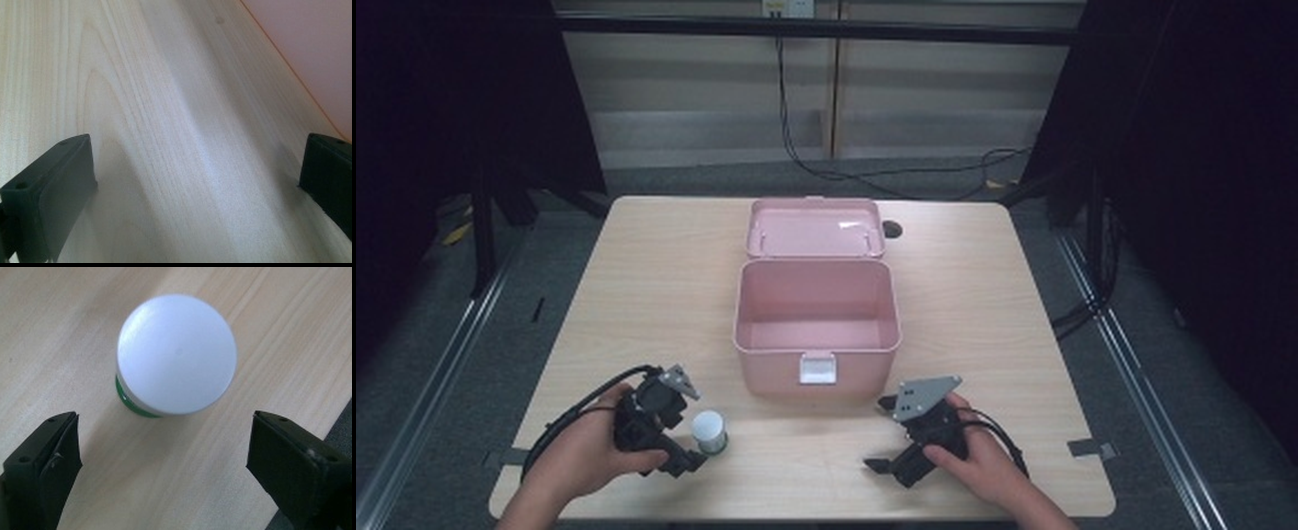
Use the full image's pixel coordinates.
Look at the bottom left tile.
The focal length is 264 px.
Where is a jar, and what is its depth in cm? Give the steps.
Pixel: (176, 354)
Edges: (176, 293), (176, 414)
Apparent size = 414 - 293 = 121 px
Real size: about 4.0 cm
Depth = focal length * real size / apparent size = 264 * 4.0 / 121 = 8.7 cm
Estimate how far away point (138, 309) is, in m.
0.09
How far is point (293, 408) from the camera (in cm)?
15.0
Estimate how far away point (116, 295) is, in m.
0.14
